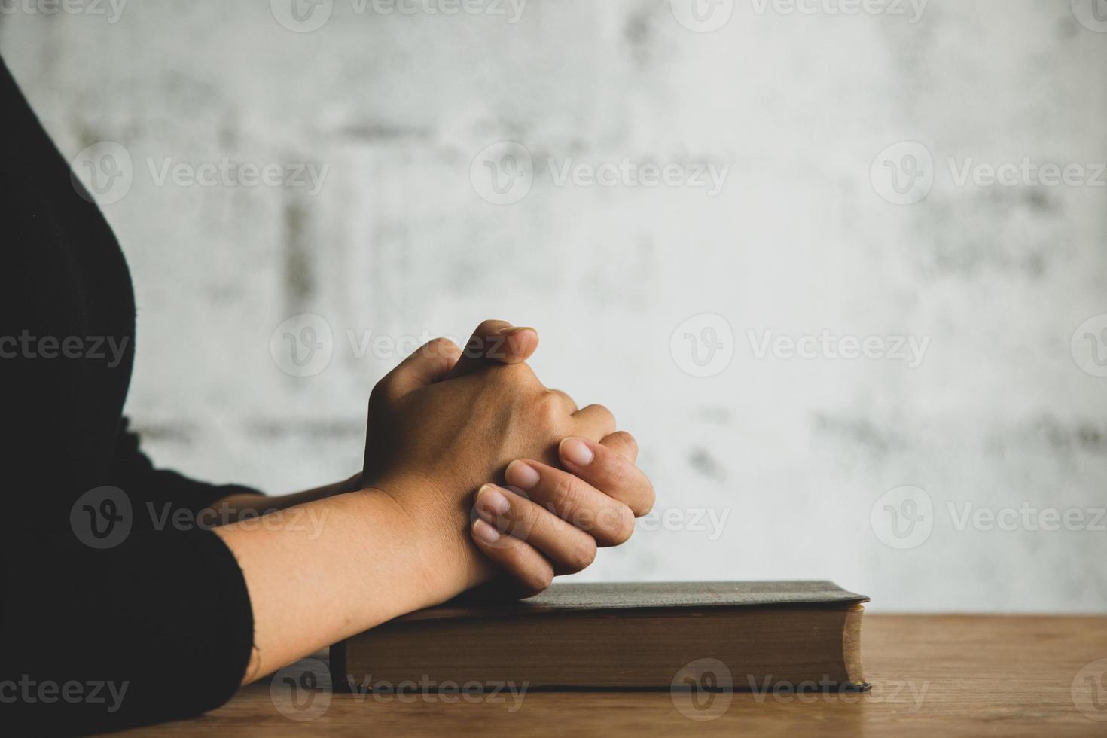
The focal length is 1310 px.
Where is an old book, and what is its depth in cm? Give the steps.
Location: (623, 639)
Edges: (331, 653), (858, 631)
Size in pixels = √((858 − 331)² + (653 − 631)²) = 527 px
Physical size ≈ 21.0 cm
Distance = focal length × physical size / size in pixels = 1310 × 21.0 / 527 = 52.2 cm
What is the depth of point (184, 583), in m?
0.466
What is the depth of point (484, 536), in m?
0.540
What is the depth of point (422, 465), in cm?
55.6
